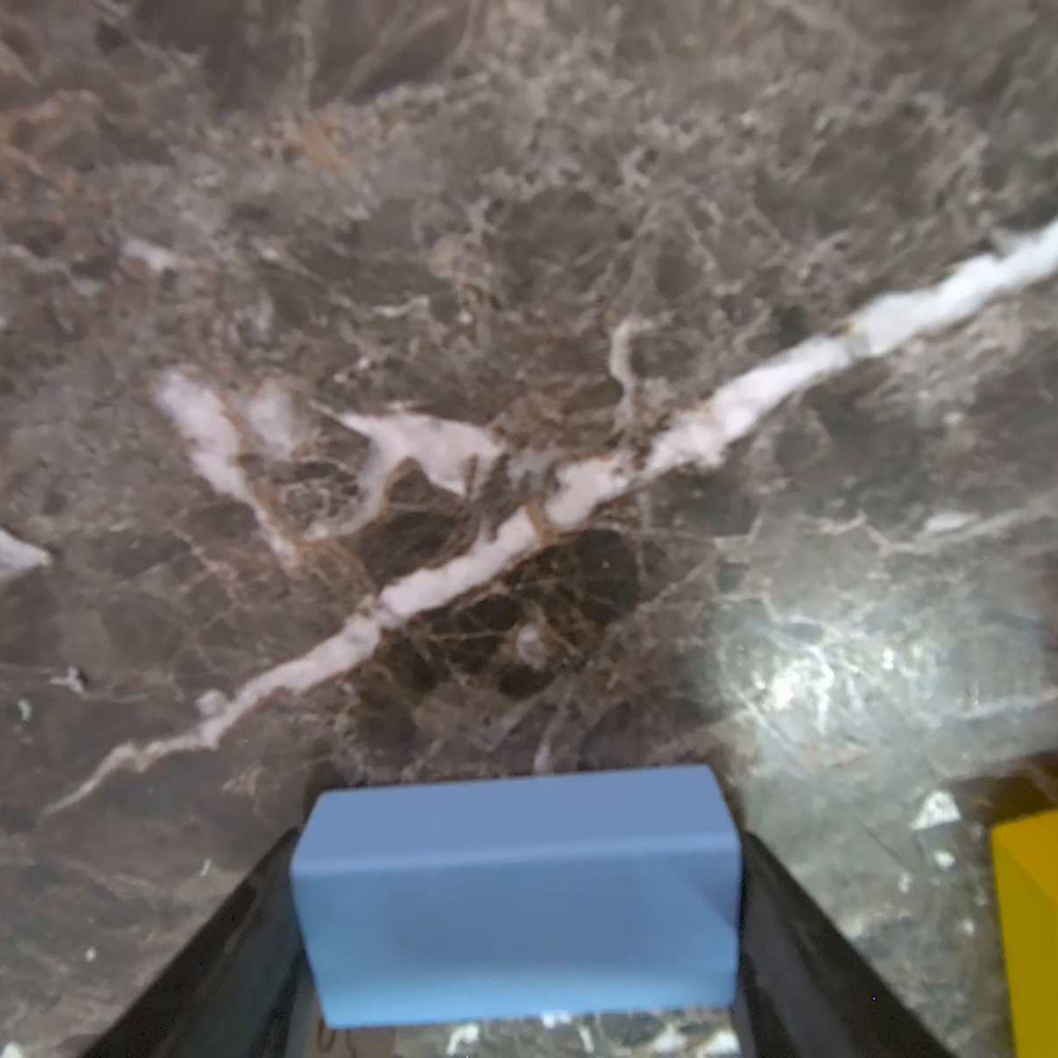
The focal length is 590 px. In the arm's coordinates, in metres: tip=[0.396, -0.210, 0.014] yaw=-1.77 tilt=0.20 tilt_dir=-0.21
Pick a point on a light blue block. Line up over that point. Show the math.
Light blue block: pixel (514, 899)
Where the gripper would land: (523, 861)
Error right in the image: about -0.001 m
Error up in the image: about 0.009 m (measured parallel to the ground, though from here the point appears below the landing spot)
Image right, in the arm's axes = (cos(yaw), sin(yaw)) = (cos(-1.77), sin(-1.77)) = (-0.198, -0.980)
Image up, in the arm's axes = (-sin(yaw), cos(yaw)) = (0.980, -0.198)
Move = error right * image right + error up * image up = -0.001 * (-0.198, -0.980) + 0.009 * (0.980, -0.198) = (0.009, -0.001) m
Target = tip + move = (0.396, -0.210) + (0.009, -0.001) = (0.405, -0.211) m
Distance to move = sqrt(0.009^2 + (-0.001)^2) = 0.009 m
Lined up to begin with (within 0.02 m)? 0.009 < 0.02, so yes
